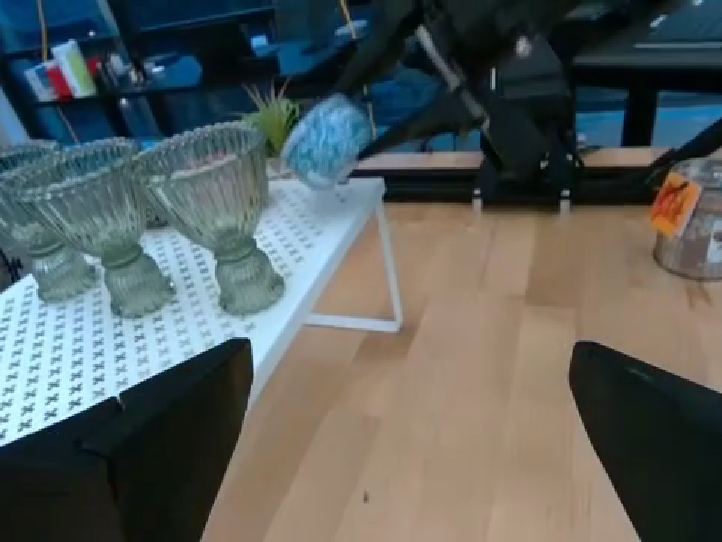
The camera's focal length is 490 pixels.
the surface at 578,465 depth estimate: 0.331 m.
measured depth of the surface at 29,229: 0.279 m.
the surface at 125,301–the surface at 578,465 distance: 0.314 m.
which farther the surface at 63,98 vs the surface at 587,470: The surface at 63,98.
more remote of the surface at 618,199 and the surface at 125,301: The surface at 618,199.
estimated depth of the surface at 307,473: 0.363 m.
